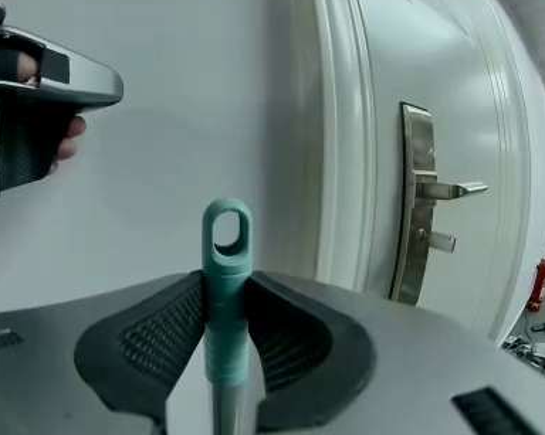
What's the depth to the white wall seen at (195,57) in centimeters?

The estimated depth of the white wall seen at (195,57) from the camera is 16.5 cm.

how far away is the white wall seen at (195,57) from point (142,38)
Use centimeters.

The white wall seen at (195,57) lies at a distance from point (142,38) of about 6.1 cm.

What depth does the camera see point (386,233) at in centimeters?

Point (386,233) sits 30.7 cm from the camera.

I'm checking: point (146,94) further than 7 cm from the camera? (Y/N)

Y

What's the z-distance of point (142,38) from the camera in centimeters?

The distance between the lens and point (142,38) is 13.9 cm.

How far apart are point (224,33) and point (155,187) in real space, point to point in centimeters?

The real-world distance between point (224,33) and point (155,187) is approximately 18.3 cm.

